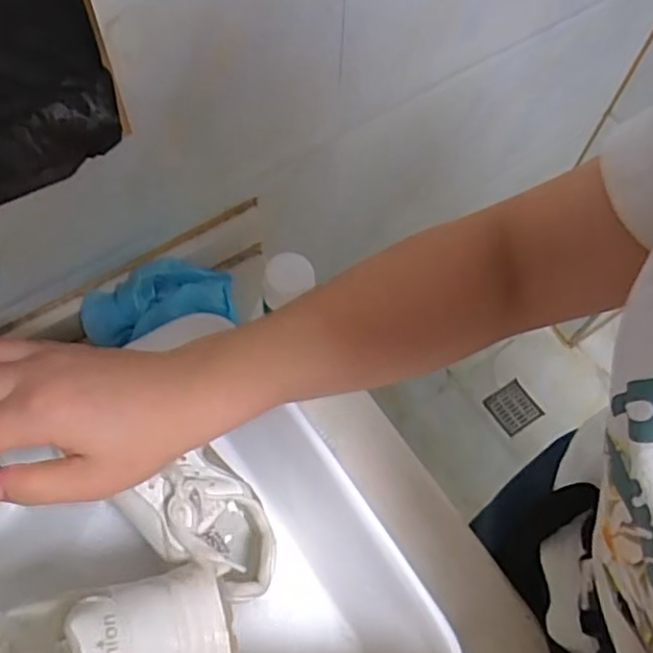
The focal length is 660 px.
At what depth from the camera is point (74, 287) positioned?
0.624 m

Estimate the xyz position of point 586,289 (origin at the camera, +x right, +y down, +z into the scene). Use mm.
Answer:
(154, -22, 388)

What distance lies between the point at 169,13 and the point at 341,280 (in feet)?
0.777

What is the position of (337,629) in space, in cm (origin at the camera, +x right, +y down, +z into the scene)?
(0.9, 25.5, 55.3)

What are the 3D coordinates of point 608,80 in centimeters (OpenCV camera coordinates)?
(41.7, -36.3, 97.1)

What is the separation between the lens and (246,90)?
0.562 m

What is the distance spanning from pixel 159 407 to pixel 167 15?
29.2cm

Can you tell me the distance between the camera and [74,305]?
640 mm

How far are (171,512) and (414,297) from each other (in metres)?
0.229

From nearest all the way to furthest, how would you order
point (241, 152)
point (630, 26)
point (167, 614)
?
point (167, 614) < point (241, 152) < point (630, 26)

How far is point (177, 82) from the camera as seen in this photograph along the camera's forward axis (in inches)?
20.16

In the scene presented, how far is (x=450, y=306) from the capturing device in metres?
0.392

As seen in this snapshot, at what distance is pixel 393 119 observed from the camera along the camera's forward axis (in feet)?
2.395

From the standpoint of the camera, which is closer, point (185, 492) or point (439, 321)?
point (439, 321)

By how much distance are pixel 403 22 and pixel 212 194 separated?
0.244 metres

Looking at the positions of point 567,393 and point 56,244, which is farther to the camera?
point 567,393

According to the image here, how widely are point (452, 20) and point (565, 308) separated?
38.6cm

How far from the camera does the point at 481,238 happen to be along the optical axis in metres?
0.390

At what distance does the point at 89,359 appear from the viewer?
13.13 inches

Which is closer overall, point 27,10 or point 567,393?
point 27,10

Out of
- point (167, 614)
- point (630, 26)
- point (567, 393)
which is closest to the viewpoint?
point (167, 614)

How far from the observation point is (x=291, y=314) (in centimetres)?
38.0

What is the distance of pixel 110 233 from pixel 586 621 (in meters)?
0.502
